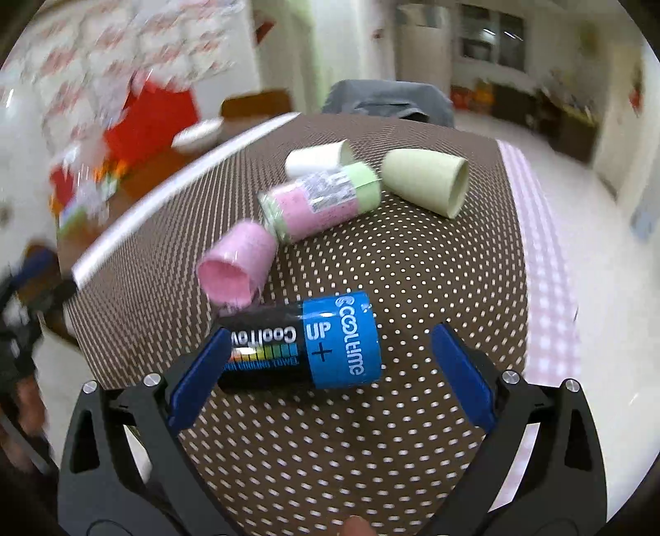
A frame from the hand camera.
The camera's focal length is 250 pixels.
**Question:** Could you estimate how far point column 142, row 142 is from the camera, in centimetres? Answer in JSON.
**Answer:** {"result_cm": 70.7}

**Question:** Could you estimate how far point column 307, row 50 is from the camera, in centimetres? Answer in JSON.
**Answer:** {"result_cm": 178.1}

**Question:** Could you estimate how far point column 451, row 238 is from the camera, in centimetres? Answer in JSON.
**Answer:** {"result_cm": 27.6}

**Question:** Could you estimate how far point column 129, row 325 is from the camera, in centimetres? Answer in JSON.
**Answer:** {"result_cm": 22.3}

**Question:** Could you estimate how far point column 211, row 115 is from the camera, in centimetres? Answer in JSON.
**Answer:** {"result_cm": 116.5}

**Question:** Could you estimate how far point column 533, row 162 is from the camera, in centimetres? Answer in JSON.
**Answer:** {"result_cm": 198.3}

